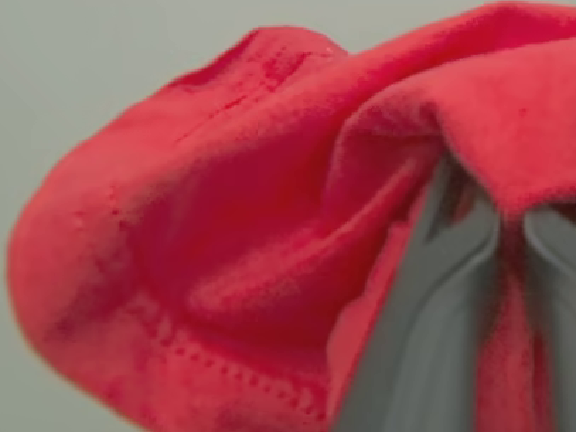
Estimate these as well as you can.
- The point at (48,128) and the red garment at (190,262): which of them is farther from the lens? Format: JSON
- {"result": "point at (48,128)"}
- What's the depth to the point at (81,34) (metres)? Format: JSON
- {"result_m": 0.601}
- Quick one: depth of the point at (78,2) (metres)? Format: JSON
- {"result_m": 0.588}
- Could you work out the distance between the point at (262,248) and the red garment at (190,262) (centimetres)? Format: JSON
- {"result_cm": 1.2}
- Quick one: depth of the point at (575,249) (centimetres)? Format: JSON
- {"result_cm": 7.5}
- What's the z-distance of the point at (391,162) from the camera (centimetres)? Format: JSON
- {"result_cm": 11.2}
